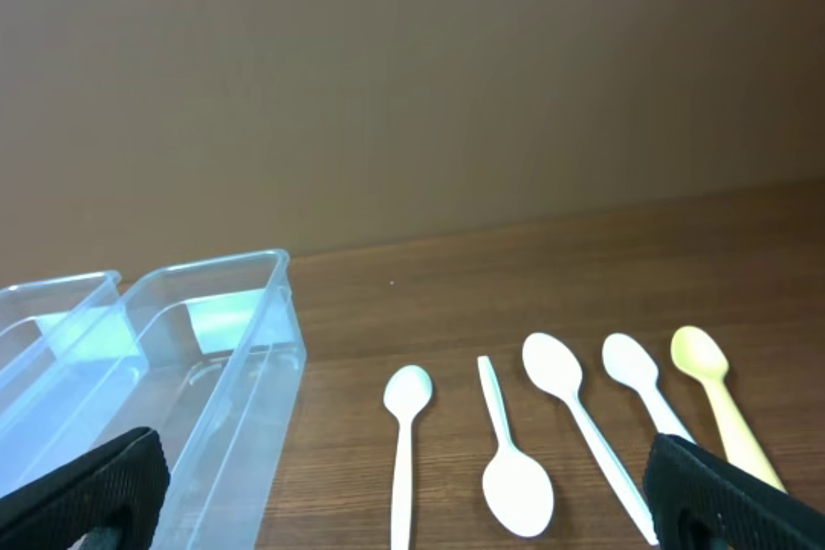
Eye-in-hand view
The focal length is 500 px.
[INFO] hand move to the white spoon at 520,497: right: 6 centimetres, down: 15 centimetres, forward: 12 centimetres
